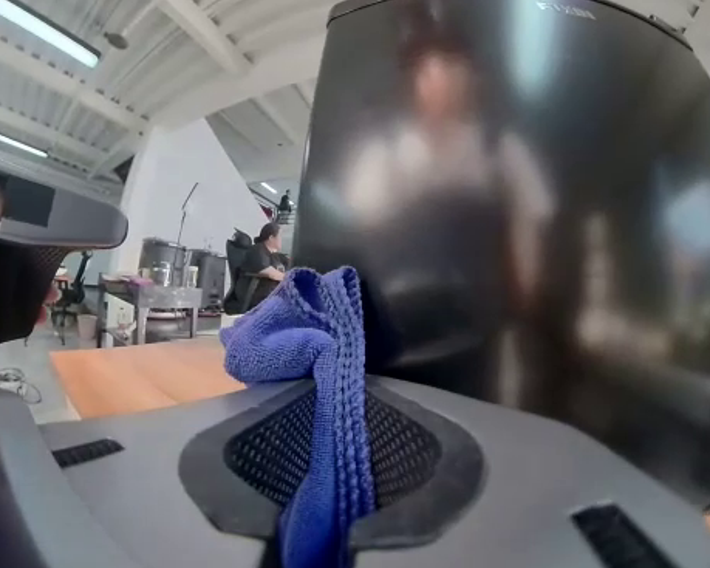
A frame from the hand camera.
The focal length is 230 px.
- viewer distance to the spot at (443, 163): 10.3 cm
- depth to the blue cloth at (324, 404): 8.9 cm
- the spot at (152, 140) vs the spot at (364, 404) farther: the spot at (152, 140)
